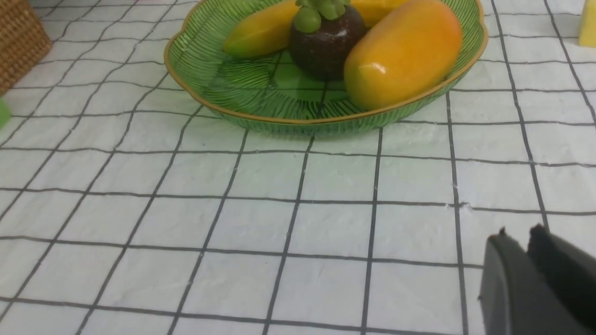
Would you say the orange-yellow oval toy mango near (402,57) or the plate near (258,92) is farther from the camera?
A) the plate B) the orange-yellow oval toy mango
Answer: A
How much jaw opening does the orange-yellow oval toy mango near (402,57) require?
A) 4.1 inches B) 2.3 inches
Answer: B
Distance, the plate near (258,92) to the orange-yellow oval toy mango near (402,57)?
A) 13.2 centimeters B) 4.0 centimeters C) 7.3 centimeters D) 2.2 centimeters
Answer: A
